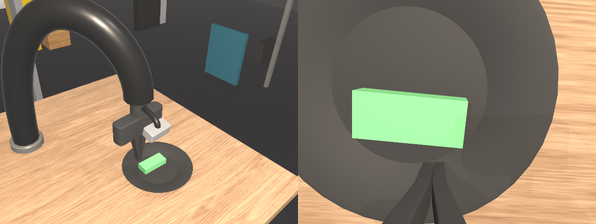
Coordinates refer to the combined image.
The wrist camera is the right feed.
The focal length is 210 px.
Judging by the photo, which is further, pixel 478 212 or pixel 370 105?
pixel 478 212

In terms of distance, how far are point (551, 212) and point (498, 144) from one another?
3.02 inches

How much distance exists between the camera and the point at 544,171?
15.3 centimetres

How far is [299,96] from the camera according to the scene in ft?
0.433

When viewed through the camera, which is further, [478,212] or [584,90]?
[478,212]

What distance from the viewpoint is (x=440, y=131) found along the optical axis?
127mm

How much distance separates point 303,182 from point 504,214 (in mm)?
157

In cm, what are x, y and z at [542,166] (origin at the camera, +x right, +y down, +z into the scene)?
(7.1, 4.0, 15.2)

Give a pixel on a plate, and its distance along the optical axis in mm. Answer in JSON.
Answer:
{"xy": [428, 60], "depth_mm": 133}

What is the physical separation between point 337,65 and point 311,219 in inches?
4.88

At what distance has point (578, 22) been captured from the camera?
0.131 metres

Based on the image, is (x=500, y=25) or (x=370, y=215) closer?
(x=500, y=25)

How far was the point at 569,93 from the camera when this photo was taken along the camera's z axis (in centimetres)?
14.1

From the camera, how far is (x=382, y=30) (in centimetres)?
13.0

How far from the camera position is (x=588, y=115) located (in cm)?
14.4

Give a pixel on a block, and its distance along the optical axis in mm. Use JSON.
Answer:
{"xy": [408, 117], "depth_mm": 125}

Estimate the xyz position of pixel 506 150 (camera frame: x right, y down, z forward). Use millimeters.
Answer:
(40, 26, 136)

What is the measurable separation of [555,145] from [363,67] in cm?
14.4

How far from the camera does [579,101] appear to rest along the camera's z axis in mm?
142
